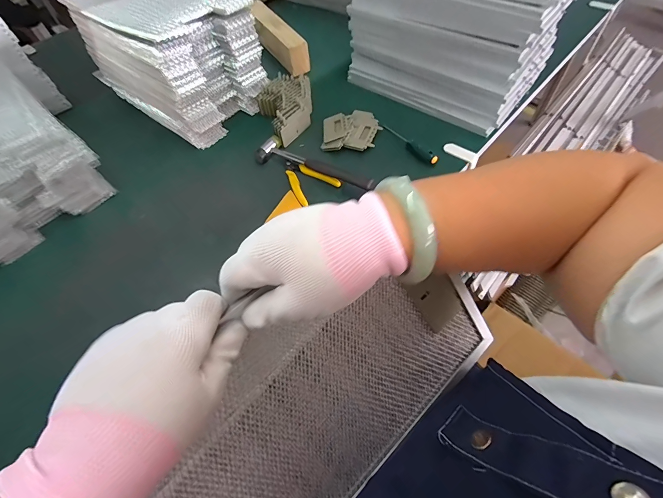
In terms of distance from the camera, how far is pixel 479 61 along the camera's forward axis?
57.2 centimetres

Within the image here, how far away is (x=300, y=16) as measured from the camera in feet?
3.401

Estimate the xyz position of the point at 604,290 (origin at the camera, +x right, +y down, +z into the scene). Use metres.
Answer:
(0.187, 0.028, 0.229)

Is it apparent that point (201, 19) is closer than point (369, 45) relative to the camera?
Yes

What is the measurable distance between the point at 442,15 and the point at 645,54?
933mm

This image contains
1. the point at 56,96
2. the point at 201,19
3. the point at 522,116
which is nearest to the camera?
the point at 201,19

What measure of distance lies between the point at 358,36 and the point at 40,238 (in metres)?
0.694

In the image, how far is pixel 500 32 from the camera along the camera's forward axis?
0.530 m

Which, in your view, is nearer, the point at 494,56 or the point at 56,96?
the point at 494,56

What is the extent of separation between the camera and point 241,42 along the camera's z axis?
2.031 ft

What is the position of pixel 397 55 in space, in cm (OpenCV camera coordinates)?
(13.0, -37.8, 65.7)

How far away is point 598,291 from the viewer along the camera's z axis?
0.761 ft

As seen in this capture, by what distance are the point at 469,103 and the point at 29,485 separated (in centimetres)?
71.8

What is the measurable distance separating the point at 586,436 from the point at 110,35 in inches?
32.62

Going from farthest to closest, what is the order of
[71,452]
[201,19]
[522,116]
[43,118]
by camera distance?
[522,116]
[201,19]
[43,118]
[71,452]

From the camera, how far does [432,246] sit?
0.690 ft

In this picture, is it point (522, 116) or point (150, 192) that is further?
point (522, 116)

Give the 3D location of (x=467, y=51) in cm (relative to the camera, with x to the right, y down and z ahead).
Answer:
(23.3, -33.8, 57.6)

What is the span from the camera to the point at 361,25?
2.161 ft

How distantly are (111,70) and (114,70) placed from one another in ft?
0.058

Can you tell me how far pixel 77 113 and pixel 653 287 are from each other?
3.311ft

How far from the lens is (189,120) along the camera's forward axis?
61.8 cm

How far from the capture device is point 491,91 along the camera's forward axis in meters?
0.583
